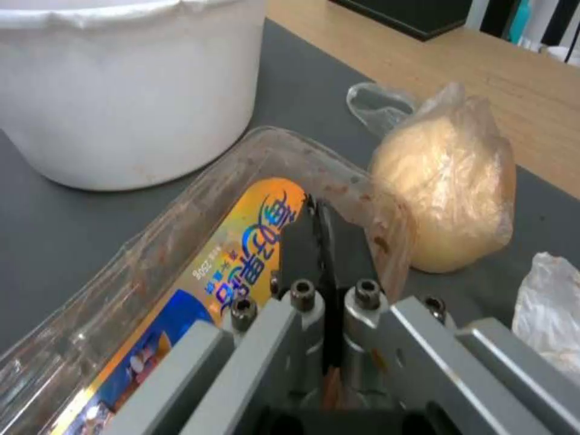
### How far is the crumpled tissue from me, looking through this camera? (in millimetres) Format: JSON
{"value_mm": 127}

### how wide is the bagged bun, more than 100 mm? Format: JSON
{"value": false}

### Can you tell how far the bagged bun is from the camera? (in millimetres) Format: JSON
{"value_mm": 154}

